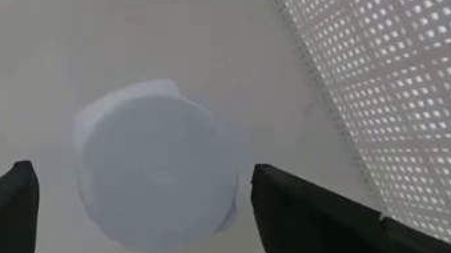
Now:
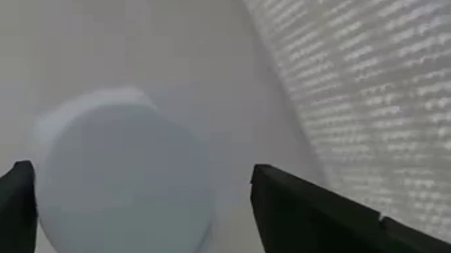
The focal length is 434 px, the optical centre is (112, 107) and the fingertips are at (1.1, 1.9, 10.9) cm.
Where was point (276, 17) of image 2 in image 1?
[306, 7]
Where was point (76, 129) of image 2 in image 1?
[109, 122]
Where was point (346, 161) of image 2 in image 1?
[379, 142]
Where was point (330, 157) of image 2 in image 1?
[363, 139]
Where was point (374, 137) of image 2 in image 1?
[405, 118]
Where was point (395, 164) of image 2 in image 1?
[427, 143]
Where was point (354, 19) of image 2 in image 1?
[381, 5]
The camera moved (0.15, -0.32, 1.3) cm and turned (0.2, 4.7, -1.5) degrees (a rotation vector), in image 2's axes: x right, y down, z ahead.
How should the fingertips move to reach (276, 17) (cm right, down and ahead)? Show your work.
In image 1: (306, 7)
Lens distortion: small
With the camera's turn undone = (306, 7) rotated by (-0.2, -4.7, 1.5) degrees = (267, 16)
Disparity in x = 267 − 276 = -9 px, too small to triangulate
Depth ≈ 17.0 cm
Right of the camera = (x − centre x) × depth ÷ focal length = (276 − 112) × 17.0 ÷ 434 = 6.4 cm
Down from the camera = (y − centre y) × depth ÷ focal length = (17 − 107) × 17.0 ÷ 434 = -3.5 cm
From the fingertips = (right, down, depth) − fingertips = (6.4, -3.5, 17.0) − (1.1, 1.9, 10.9) = (5.3, -5.4, 6.1) cm
Would closing now pinch that exact spot? no
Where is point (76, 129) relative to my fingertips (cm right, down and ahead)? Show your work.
In image 1: (109, 122)
Lens distortion: small
With the camera's turn undone = (109, 122) rotated by (-0.2, -4.7, 1.5) degrees = (73, 123)
Disparity in y = 123 − 129 = -6 px, too small to triangulate
Depth ≈ 10.0 cm
Right of the camera = (x − centre x) × depth ÷ focal length = (76 − 112) × 10.0 ÷ 434 = -0.8 cm
Down from the camera = (y − centre y) × depth ÷ focal length = (129 − 107) × 10.0 ÷ 434 = 0.5 cm
From the fingertips = (right, down, depth) − fingertips = (-0.8, 0.5, 10.0) − (1.1, 1.9, 10.9) = (-1.9, -1.4, -0.9) cm
Would closing now pinch that exact spot? maybe
